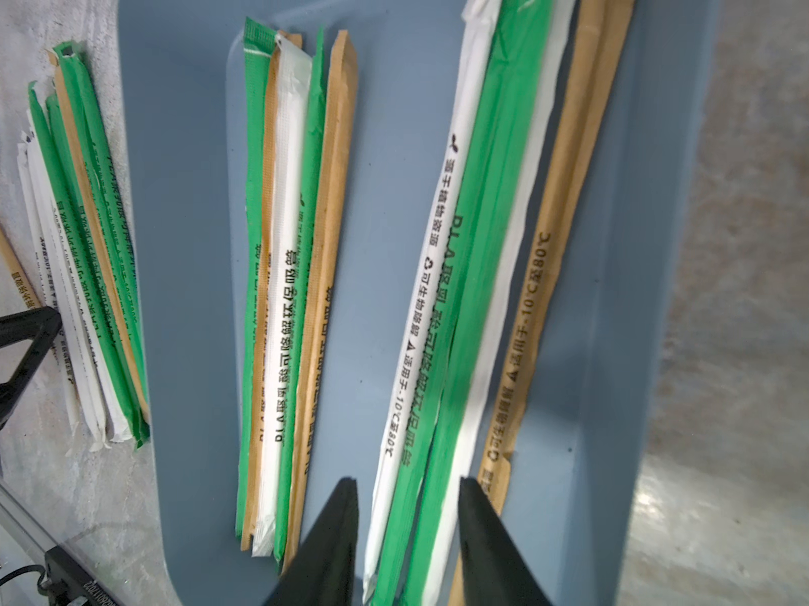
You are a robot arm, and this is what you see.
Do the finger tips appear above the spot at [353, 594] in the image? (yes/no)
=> Yes.
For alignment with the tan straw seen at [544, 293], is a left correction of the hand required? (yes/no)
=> No.
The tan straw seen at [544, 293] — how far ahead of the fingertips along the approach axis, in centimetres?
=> 3.7 cm.
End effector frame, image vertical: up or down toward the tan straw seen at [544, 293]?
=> Up.
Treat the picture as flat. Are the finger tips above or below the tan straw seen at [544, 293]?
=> Below.
